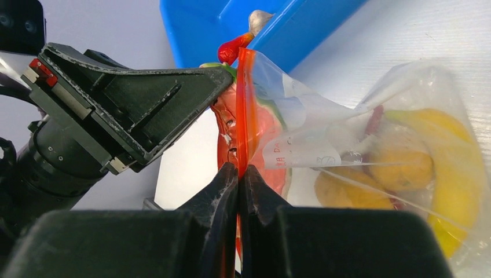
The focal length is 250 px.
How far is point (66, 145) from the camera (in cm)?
17.5
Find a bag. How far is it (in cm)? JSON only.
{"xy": [384, 154], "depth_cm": 28.9}
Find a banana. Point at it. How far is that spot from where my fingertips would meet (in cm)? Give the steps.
Where the fingertips would meet: pixel (239, 168), depth ≈ 14.9 cm
Banana: pixel (461, 176), depth ≈ 24.4 cm
Forward = object depth − fingertip depth = 24.4 − 14.9 = 9.5 cm
Right of the fingertips ≈ 21.8 cm
Down from the fingertips ≈ 2.0 cm
Straight-line distance = √(forward² + right² + down²) = √(9.5² + 21.8² + 2.0²) = 23.9 cm
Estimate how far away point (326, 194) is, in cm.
30.4
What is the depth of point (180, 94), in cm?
17.5
